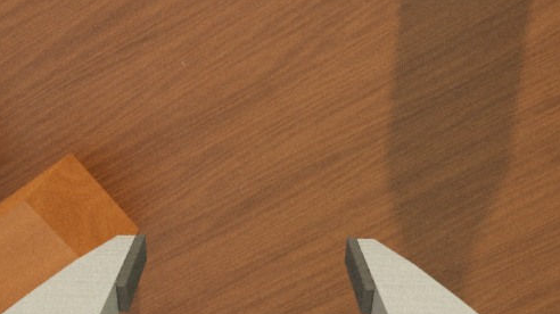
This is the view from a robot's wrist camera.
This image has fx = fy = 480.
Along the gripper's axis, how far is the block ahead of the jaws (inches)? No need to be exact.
The block is 4 inches ahead.
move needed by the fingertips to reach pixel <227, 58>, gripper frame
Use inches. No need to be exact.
Travel 0 inches to the left, 0 inches up and 6 inches forward.
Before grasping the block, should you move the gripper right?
nope
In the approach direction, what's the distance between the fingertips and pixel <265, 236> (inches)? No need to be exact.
6 inches.
